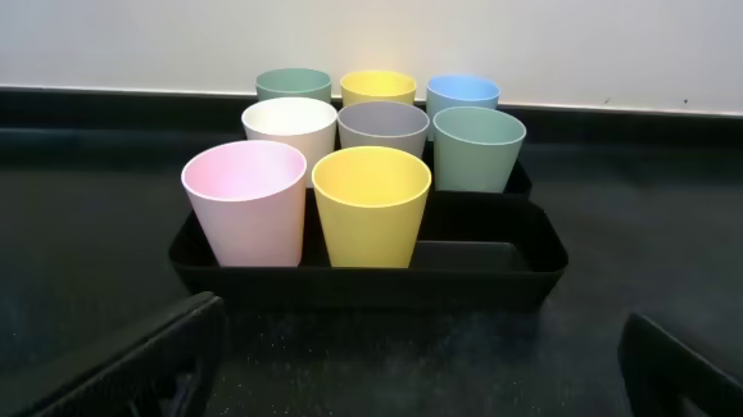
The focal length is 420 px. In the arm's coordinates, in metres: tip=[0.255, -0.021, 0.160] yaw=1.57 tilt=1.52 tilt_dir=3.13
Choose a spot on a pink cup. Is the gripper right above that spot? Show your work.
Pink cup: pixel (247, 203)
Going straight down, the gripper lands: below the picture
Error right in the picture ≈ -0.095 m
Error up in the picture ≈ 0.135 m
Picture right, in the arm's axes = (cos(yaw), sin(yaw)) = (cos(1.57), sin(1.57)) = (0.001, 1.000)
Picture up, in the arm's axes = (-sin(yaw), cos(yaw)) = (-1.000, 0.001)
Move = error right · picture right + error up · picture up = -0.095 · (0.001, 1.000) + 0.135 · (-1.000, 0.001) = (-0.135, -0.095) m
Target = tip + move = (0.255, -0.021) + (-0.135, -0.095) = (0.120, -0.116) m
Length of the move = √((-0.135)² + (-0.095)²) = 0.165 m
Lined up (within 0.02 m)? 0.165 ≥ 0.02, so no
